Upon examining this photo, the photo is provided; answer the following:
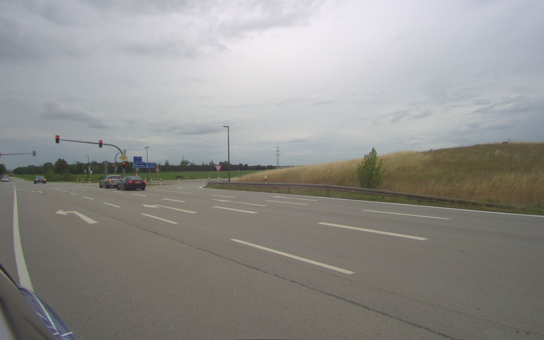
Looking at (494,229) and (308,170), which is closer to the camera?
(494,229)

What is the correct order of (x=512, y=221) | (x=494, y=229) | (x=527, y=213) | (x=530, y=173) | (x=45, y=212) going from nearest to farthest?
(x=494, y=229), (x=512, y=221), (x=527, y=213), (x=45, y=212), (x=530, y=173)

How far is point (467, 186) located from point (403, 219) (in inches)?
414

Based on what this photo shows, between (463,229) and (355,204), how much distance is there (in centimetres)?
696

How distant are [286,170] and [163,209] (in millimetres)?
23212

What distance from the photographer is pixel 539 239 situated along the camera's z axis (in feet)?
20.2

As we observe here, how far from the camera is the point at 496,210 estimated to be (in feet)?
36.7

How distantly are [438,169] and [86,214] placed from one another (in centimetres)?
2383

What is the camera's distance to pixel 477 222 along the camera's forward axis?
332 inches

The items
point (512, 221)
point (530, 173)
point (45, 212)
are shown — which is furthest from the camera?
point (530, 173)

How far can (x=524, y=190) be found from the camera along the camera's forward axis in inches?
571

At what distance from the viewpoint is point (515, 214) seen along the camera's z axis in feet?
33.6

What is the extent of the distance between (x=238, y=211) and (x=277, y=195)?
31.6 feet

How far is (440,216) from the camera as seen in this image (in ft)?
32.2

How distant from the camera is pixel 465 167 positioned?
22.3m

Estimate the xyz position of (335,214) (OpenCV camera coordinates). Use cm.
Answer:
(247, 162, 1035)

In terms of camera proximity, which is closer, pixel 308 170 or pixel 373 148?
pixel 373 148

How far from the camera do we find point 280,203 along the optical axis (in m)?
14.9

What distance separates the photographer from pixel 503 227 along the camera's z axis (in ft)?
25.5

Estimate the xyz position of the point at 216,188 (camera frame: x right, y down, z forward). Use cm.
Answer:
(-589, 215, 3220)

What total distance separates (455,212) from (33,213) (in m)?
16.7

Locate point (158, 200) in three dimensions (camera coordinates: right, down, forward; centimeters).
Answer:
(-655, 184, 1696)

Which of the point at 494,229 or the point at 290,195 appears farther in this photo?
the point at 290,195
